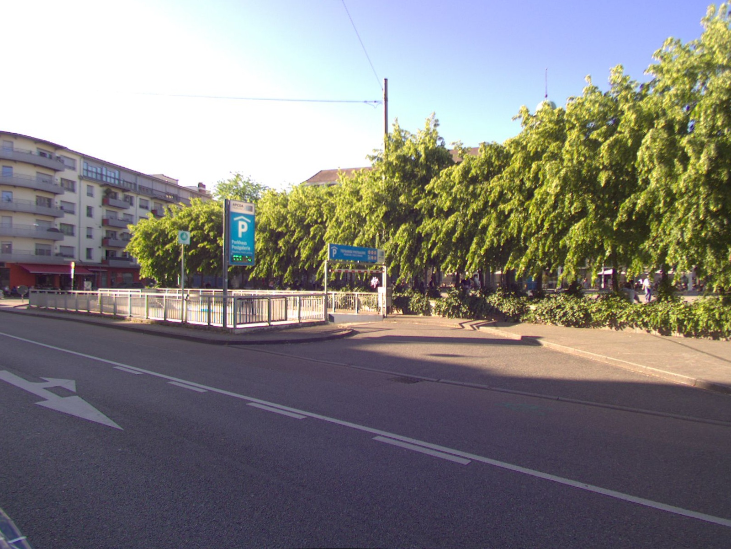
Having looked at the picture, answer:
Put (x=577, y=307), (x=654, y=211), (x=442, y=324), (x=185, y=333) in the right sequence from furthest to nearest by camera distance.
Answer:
(x=442, y=324)
(x=577, y=307)
(x=185, y=333)
(x=654, y=211)

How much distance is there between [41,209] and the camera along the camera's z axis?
51.9 meters

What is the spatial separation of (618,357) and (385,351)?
4.76 m

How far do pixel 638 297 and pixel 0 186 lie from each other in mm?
60594

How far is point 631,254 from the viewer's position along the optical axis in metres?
13.1

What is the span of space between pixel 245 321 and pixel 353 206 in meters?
11.3

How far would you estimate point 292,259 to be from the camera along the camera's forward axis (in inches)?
1094

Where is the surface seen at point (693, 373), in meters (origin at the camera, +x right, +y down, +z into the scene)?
(5.41, 1.58, 7.84)

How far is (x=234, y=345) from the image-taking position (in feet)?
38.7

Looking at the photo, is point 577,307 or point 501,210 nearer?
point 577,307

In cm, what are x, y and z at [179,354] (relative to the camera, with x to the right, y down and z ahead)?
(-424, 176, 1017)

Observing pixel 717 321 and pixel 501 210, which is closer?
pixel 717 321

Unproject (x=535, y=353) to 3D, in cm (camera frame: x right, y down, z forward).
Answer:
(378, 171, 1041)

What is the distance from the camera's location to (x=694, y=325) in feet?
39.5

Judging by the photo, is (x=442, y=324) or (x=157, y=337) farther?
(x=442, y=324)

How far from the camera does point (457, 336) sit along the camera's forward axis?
13.4 metres

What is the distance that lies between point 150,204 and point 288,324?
64824 millimetres

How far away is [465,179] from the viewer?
17.8 meters

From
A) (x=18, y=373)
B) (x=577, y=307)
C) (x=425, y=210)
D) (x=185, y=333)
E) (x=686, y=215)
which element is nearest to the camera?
(x=18, y=373)

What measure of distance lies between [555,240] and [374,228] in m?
8.27

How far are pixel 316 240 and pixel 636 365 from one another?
63.7 feet

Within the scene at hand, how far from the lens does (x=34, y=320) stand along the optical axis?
776 inches

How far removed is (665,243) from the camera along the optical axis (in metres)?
11.8
